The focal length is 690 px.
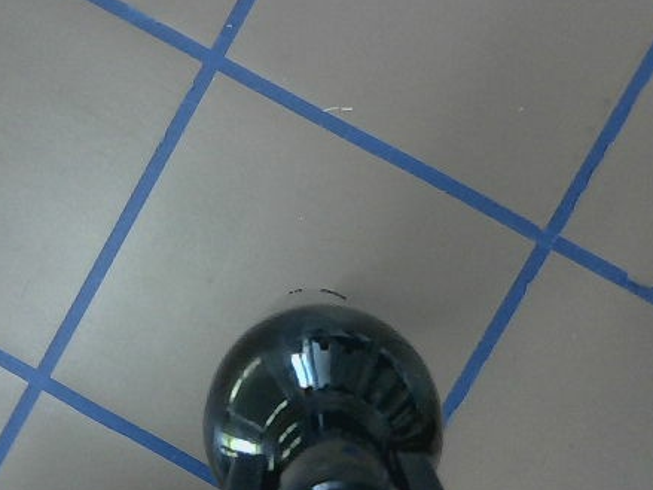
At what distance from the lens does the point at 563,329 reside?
44.6cm

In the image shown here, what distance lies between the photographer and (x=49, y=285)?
1.448ft

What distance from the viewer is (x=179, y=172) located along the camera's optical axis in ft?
1.45

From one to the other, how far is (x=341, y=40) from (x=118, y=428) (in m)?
0.29

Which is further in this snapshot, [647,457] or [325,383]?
[647,457]

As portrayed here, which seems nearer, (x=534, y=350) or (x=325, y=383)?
(x=325, y=383)

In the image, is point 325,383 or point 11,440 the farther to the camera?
point 11,440

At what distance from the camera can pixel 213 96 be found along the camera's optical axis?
44.0 cm

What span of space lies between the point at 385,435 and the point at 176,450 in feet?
0.96

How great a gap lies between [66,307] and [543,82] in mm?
338

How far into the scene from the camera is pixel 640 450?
44.9cm

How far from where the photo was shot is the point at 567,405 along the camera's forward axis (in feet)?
1.47

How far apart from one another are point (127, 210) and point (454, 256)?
0.21 metres

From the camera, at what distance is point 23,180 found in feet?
1.44

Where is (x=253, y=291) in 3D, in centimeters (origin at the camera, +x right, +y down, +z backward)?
(-4.7, 3.0, -44.3)

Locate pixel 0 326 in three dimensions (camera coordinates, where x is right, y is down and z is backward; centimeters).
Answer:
(-21.6, 5.4, -44.1)

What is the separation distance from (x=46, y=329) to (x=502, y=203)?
0.31 m

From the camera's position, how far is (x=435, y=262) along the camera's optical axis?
44.4cm

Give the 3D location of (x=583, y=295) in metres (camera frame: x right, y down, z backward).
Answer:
(0.161, 0.032, -0.446)

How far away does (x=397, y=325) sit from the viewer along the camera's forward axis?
445mm

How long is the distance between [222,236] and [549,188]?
209 mm
